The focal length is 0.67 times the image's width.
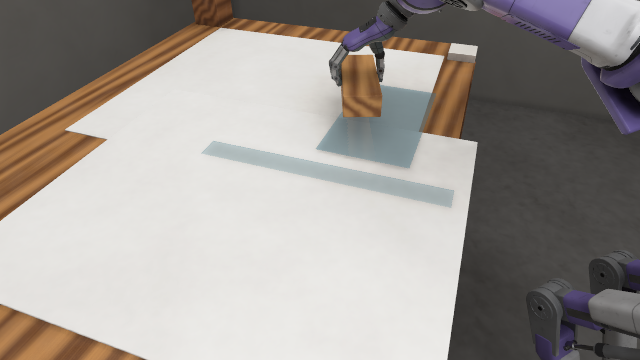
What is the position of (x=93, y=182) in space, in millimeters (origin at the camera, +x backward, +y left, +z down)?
(-855, 445, 5)

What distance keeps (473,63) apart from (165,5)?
1.665 metres

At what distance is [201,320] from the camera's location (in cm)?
61.2

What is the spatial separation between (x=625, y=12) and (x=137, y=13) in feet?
6.788

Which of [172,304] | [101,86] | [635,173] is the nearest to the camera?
[172,304]

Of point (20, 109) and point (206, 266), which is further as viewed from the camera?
point (20, 109)

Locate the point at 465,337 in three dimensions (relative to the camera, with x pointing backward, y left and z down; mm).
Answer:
(-1420, -474, 513)

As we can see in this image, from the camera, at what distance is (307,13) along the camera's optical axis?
2720 mm

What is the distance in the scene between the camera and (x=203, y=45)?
4.641 ft

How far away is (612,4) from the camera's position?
0.521 metres

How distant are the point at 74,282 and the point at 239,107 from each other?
1.839 feet

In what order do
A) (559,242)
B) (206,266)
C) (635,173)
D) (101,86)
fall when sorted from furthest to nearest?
1. (635,173)
2. (559,242)
3. (101,86)
4. (206,266)

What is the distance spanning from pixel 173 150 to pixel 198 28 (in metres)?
0.785

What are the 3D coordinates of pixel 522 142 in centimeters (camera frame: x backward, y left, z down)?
(-230.9, -107.3, -19.9)

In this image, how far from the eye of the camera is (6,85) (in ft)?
5.093

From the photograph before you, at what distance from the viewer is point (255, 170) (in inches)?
34.62

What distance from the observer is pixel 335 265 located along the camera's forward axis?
0.687 m

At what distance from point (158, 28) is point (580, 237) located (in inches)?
86.05

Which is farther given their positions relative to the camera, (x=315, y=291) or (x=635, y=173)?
(x=635, y=173)

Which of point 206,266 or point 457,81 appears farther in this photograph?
point 457,81

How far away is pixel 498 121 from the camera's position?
2479 mm

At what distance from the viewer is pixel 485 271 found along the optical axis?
64.28 inches

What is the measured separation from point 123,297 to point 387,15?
2.242 ft
